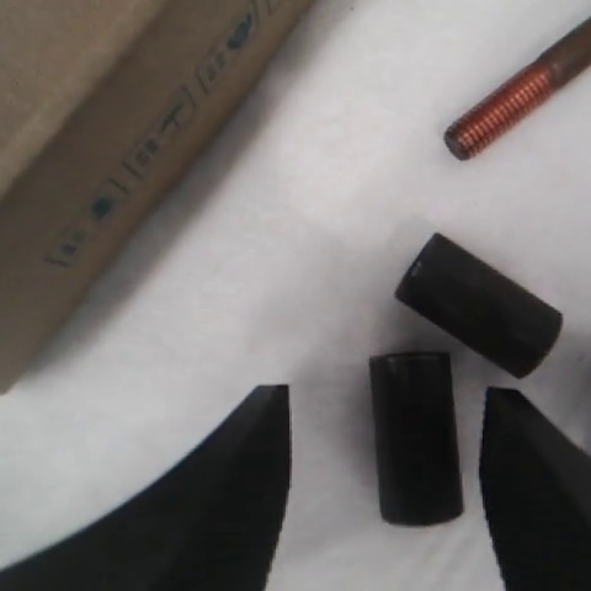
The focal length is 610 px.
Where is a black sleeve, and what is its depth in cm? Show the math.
Location: (416, 437)
Edge pixels: (408, 352), (423, 526)
Size in pixels = sqrt((423 - 408)^2 + (526 - 352)^2) = 175 px
Physical size: about 3.4 cm
Depth = focal length * physical size / size in pixels = 610 * 3.4 / 175 = 11.9 cm
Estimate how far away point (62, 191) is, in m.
0.094
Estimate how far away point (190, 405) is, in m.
0.131
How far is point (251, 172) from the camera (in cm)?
13.7
